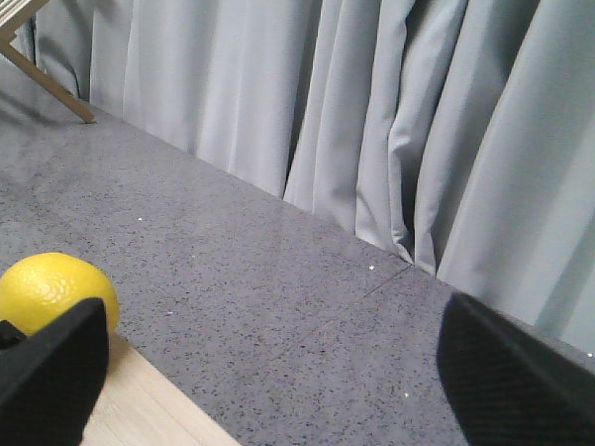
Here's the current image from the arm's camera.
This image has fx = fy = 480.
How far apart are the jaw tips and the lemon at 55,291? Roughly 22.6 centimeters.
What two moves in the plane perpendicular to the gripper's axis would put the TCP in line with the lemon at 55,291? Left 13.5 centimeters / down 8.6 centimeters.
